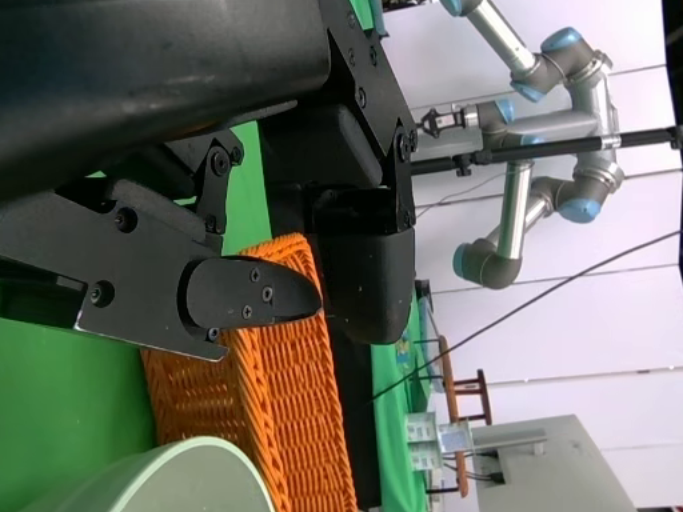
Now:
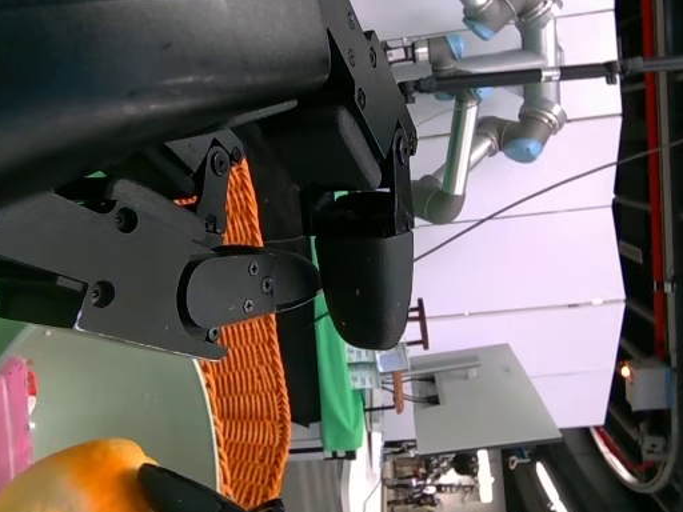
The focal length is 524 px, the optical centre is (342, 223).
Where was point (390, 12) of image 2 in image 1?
[436, 80]
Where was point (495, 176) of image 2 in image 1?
[553, 241]
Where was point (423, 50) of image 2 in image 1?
[472, 115]
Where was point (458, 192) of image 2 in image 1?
[514, 256]
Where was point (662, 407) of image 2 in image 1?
out of view
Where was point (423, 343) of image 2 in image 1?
[485, 418]
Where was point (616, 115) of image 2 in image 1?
[677, 170]
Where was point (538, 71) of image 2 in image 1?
[597, 139]
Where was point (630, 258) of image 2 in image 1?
out of view
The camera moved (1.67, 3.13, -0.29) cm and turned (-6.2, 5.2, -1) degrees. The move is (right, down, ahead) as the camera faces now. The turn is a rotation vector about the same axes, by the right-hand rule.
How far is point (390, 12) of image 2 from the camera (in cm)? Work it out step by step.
Same point in image 1: (436, 80)
Lens distortion: small
Without the rotation = (436, 80) rotated by (6.2, -5.2, 1) degrees = (393, 20)
Shift in y = 20 - 12 = 8 px, too small to triangulate
Depth by eye ~ 202.3 cm
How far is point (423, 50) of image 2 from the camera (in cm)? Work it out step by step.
Same point in image 1: (472, 115)
Lens distortion: small
Without the rotation = (472, 115) rotated by (6.2, -5.2, 1) degrees = (428, 59)
Shift in y = 59 - 50 = 9 px, too small to triangulate
Depth by eye ~ 150.6 cm
